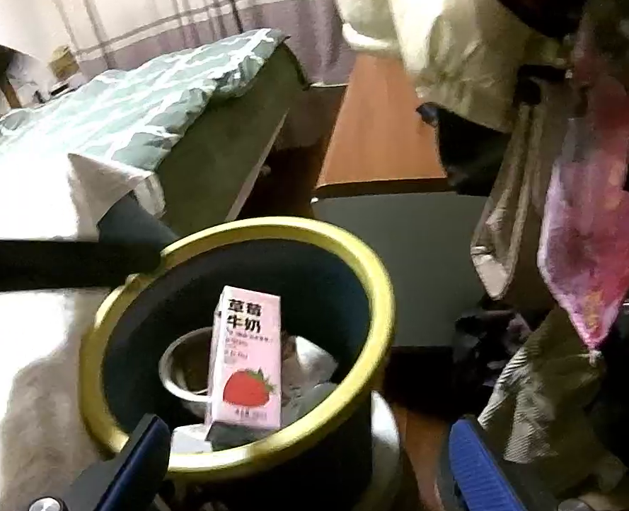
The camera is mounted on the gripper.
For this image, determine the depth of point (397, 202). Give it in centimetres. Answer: 64.7 centimetres.
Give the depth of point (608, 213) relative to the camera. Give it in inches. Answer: 7.7 inches.
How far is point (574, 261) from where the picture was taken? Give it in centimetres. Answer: 22.7 centimetres.
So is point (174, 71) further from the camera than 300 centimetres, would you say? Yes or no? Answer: No.
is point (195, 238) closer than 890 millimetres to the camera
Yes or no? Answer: Yes.
